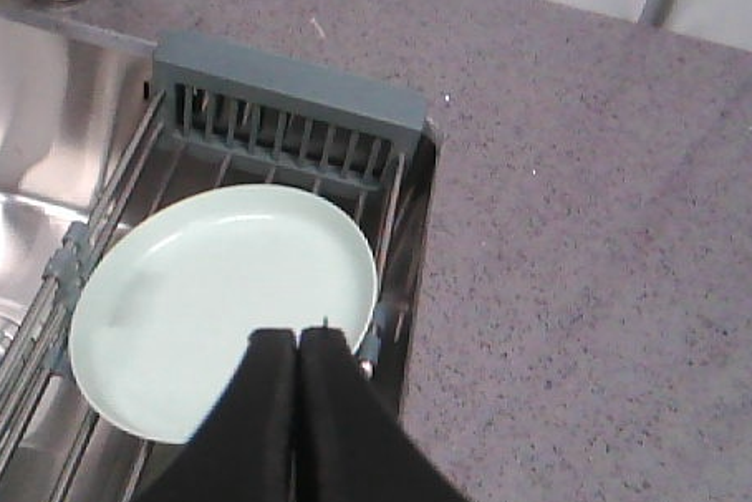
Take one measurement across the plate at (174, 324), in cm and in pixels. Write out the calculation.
Actual size ≈ 18.2 cm
Opposite edges: (75, 379), (357, 225)
Apparent size = sqrt((357 - 75)^2 + (379 - 225)^2) = 321 px
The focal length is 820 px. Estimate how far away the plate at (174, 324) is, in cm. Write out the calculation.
Depth = focal length * actual size / apparent size = 820 * 18.2 / 321 = 46.5 cm
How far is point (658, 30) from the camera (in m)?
0.661
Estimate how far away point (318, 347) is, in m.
0.108
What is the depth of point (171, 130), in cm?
59.8
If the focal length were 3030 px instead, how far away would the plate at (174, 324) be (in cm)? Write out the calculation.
Depth = focal length * actual size / apparent size = 3030 * 18.2 / 321 = 171.8 cm
